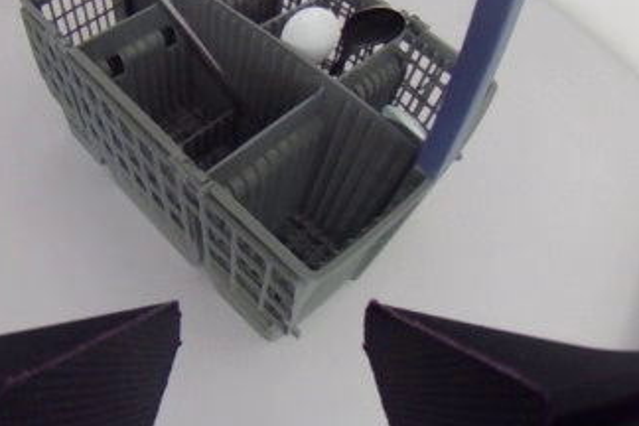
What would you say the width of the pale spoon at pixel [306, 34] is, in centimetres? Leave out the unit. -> 2.3
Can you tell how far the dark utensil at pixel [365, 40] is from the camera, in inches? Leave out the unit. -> 9.0
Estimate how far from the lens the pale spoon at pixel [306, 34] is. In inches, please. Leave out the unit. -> 7.6
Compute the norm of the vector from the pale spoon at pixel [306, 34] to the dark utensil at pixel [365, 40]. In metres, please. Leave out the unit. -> 0.052
